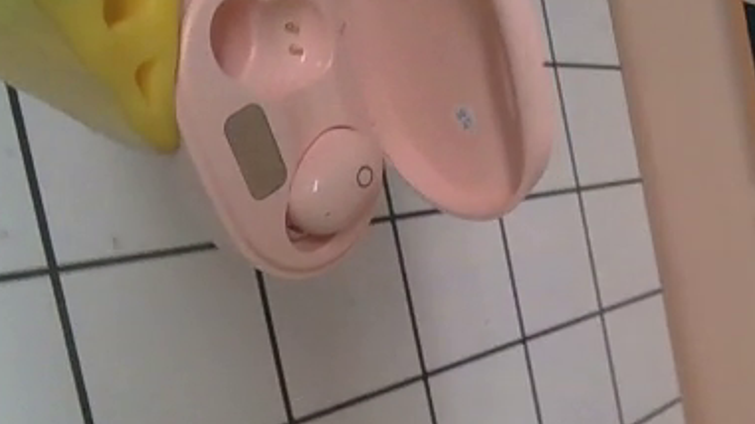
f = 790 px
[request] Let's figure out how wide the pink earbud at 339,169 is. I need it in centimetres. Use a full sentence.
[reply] A gripper closing on the pink earbud at 339,169 needs an opening of about 1.6 cm.
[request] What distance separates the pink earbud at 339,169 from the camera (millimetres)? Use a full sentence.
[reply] Measured from the camera, the pink earbud at 339,169 is 142 mm away.
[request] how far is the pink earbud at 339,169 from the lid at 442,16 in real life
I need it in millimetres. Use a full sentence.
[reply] The lid at 442,16 and the pink earbud at 339,169 are 32 mm apart.
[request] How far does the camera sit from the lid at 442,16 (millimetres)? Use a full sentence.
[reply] The lid at 442,16 lies at roughly 133 mm from the camera.
